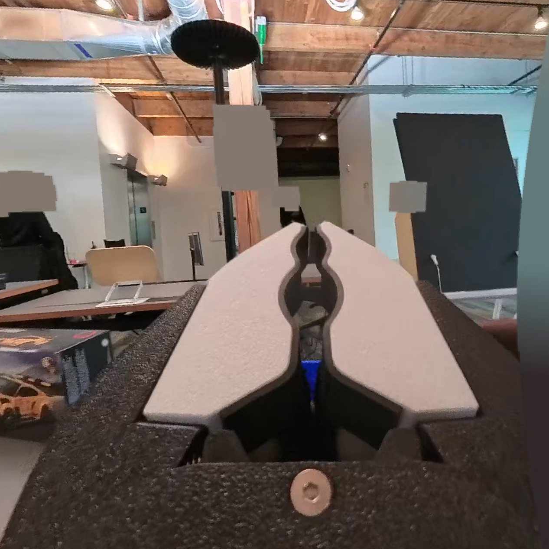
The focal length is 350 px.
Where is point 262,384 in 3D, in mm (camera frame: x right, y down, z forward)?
(-2, 21, 71)

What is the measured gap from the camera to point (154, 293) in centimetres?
210.6

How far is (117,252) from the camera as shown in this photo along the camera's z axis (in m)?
1.933

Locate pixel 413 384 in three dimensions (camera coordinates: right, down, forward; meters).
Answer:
(0.028, 0.021, 0.068)

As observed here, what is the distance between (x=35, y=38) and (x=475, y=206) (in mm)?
3638

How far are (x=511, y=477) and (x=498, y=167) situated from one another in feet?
3.046

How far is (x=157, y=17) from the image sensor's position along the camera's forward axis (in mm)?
3685

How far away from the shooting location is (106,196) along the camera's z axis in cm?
482.3

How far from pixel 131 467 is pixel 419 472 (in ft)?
0.149

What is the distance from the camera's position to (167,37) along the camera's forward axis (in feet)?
9.606

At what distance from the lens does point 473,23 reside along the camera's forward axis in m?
3.824

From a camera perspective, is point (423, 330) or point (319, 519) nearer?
point (319, 519)

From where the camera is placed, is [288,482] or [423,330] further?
[423,330]

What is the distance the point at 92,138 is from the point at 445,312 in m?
5.374

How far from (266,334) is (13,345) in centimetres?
62.7

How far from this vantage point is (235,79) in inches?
109.22

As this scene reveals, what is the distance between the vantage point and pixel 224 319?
87 mm

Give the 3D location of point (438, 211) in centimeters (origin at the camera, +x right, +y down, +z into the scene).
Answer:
(37.8, -14.6, 74.9)

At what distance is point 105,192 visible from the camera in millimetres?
4780

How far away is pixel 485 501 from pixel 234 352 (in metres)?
0.051

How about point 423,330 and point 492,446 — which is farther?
point 423,330
